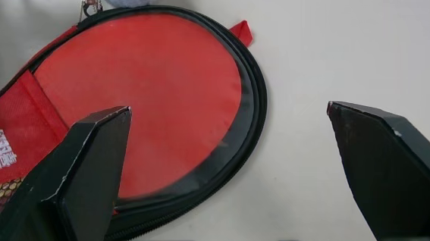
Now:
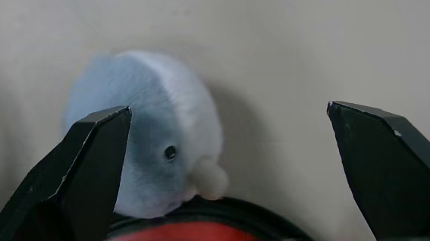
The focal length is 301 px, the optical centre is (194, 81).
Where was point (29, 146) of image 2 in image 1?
[27, 2]
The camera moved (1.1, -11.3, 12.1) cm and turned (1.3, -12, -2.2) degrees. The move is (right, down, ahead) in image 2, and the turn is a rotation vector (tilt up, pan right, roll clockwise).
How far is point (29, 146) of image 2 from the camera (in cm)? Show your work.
Match in image 1: (27, 2)
Lens distortion: small
With the camera's turn undone = (27, 2) rotated by (-1.3, 12, 2.2) degrees = (105, 11)
Disparity in y = 11 - 146 = -135 px
Pixels from centre = 11 - 81 = -70 px
Depth = (focal length * move down - pixels from centre * move ahead) / disparity = (301 * (-11.3) - (-70) * 12.1) / (-135) = (-3401.3 - (-847)) / (-135) = -2554.3 / (-135) = 18.9 cm
